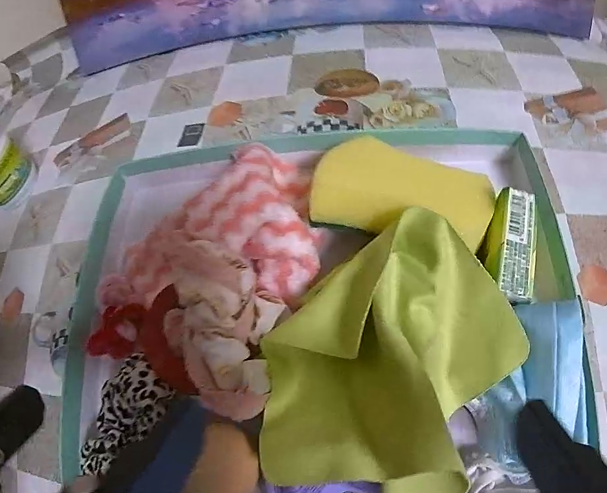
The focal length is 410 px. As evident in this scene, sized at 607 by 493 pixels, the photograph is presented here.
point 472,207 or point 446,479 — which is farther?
point 472,207

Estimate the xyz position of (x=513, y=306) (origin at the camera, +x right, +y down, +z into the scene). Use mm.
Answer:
(97, 27, 169)

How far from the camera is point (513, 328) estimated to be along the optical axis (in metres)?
0.16

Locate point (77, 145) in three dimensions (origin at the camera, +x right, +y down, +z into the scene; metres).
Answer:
(-0.232, -0.107, 0.359)

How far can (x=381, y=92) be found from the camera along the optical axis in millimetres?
311

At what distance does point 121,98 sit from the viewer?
380mm

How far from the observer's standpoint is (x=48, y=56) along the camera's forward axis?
17.67 inches

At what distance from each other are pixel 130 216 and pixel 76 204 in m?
0.08

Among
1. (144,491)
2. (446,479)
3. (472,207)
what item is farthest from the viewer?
(472,207)

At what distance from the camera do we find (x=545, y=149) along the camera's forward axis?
0.26 metres

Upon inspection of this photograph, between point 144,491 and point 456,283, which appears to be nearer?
point 144,491

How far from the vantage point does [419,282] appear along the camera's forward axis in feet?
0.58

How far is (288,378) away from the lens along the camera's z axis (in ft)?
0.62

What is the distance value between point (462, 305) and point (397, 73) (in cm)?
23.2

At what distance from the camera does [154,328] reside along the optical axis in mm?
187

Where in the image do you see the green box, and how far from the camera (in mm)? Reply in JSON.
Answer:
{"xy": [515, 243], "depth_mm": 179}

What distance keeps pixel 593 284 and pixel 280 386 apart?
0.662ft

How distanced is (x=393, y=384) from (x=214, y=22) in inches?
15.66
